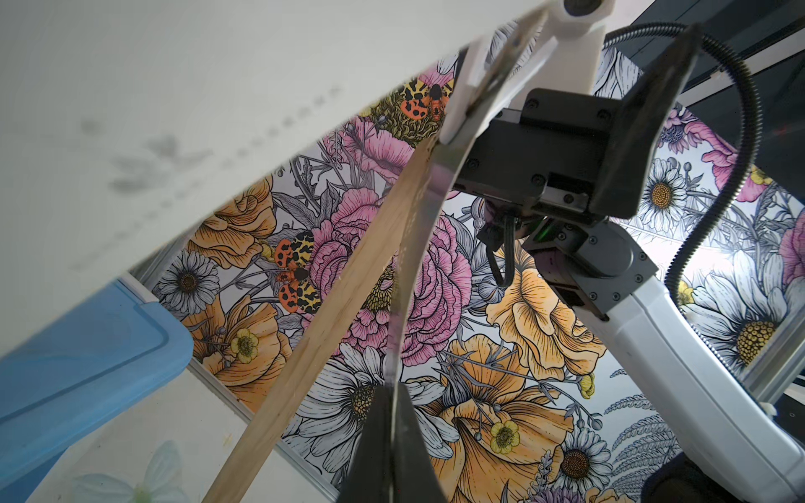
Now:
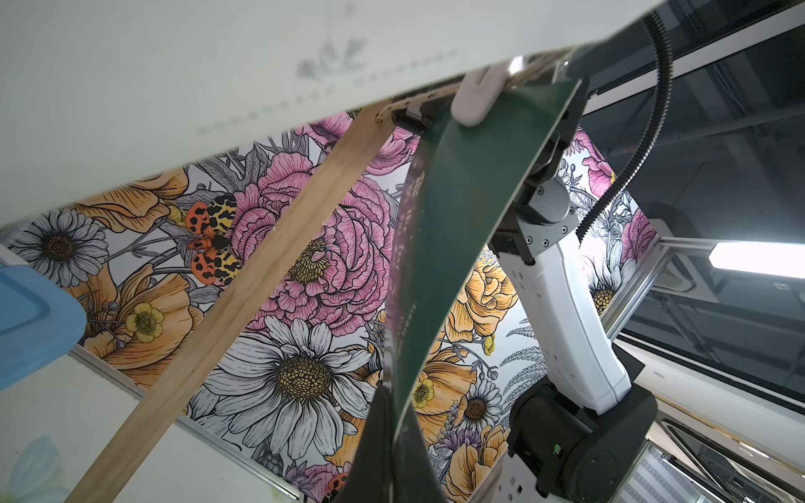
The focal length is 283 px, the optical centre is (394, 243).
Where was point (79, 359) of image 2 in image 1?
[198, 376]
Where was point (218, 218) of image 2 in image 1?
[299, 252]
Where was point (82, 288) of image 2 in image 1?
[202, 315]
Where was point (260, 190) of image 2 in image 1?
[333, 224]
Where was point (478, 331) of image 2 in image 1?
[571, 368]
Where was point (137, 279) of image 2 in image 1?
[239, 307]
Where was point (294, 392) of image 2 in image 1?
hidden
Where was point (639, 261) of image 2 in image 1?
out of view
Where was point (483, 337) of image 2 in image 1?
[579, 376]
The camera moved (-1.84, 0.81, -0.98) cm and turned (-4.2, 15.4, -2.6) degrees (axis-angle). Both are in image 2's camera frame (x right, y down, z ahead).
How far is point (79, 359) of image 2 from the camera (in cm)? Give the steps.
Match in image 1: (198, 376)
Lens distortion: small, but non-square pixels can throw off triangulation
Depth by eye ≈ 41.4 cm
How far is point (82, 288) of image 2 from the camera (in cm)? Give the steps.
Match in image 1: (202, 315)
Lens distortion: small
Without the rotation = (202, 315) rotated by (4.2, -15.4, 2.6) degrees = (64, 297)
Parallax in x = 64 - 82 = -18 px
Pixels from centre = 64 - 394 = -330 px
Depth = (focal length * move right - pixels from centre * move ahead) / parallax = (283 * (-1.84) - (-330) * (-0.98)) / (-18) = (-520.72 - 323.4) / (-18) = -844.12 / (-18) = 46.9 cm
